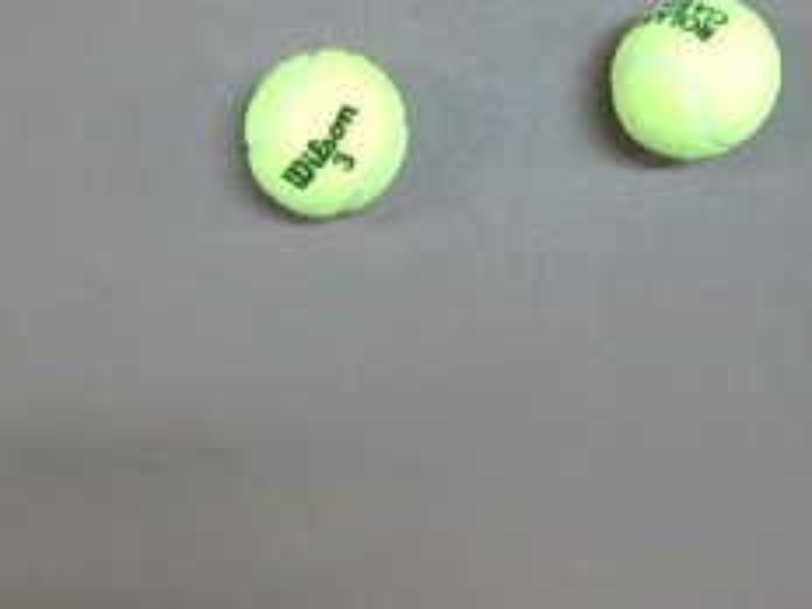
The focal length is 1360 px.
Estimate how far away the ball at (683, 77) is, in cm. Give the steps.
True span ≈ 6.6 cm
Endpoints: (610, 77), (778, 77)
Apparent span = 778 - 610 = 168 px
Depth = focal length × true span / apparent span = 1360 × 6.6 / 168 = 53.4 cm
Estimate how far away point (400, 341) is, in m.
0.618
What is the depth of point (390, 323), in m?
0.617
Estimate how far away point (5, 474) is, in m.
0.628
